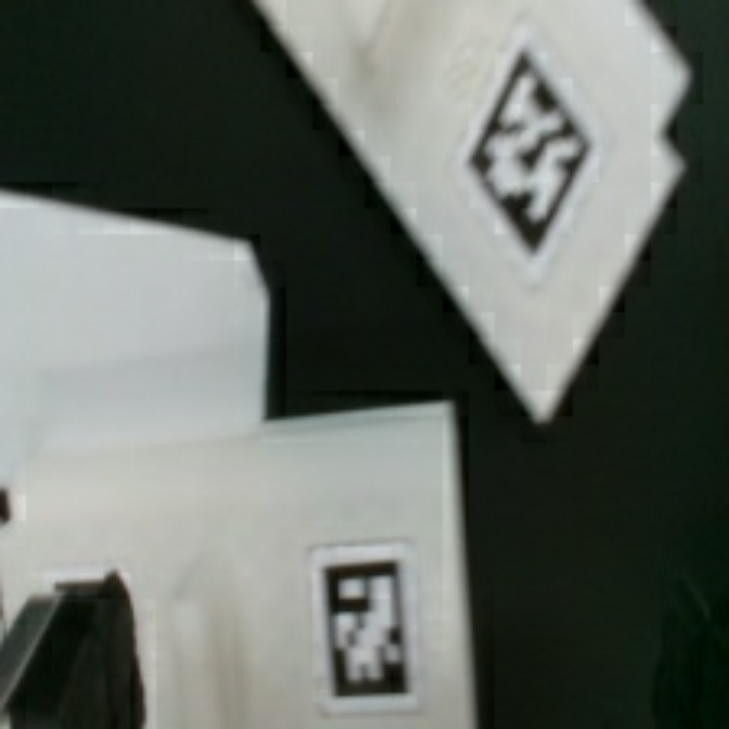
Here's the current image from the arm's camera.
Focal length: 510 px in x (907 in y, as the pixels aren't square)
Roughly how far is the tilted flat panel at 489,164 from the point at 167,571 in the actual scene, in m? Leave out the unit.
0.105

distance camera the tilted flat panel at 489,164
(Unit: m) Leave out the unit.
0.126

Tell me if the point at 424,53 is nearer to the camera than 0.24 m.
Yes.

